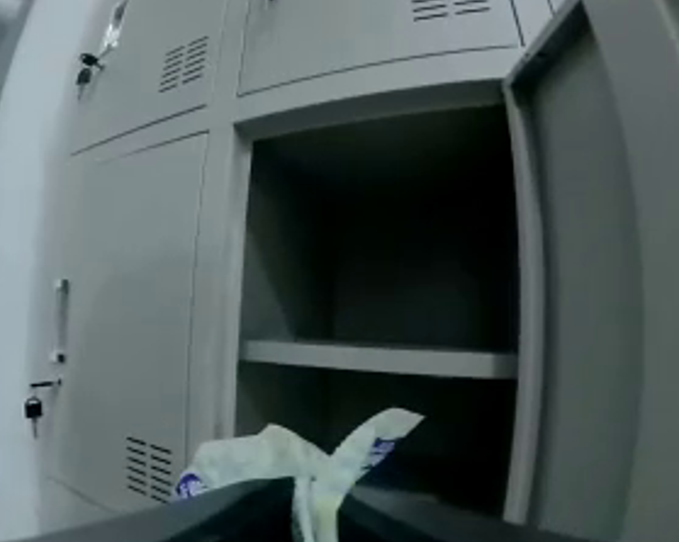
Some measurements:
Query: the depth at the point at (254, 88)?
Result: About 341 mm.
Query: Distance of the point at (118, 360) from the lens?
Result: About 351 mm.
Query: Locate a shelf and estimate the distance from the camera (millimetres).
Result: (380, 358), 314 mm
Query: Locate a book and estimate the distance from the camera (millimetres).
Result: Book not found.
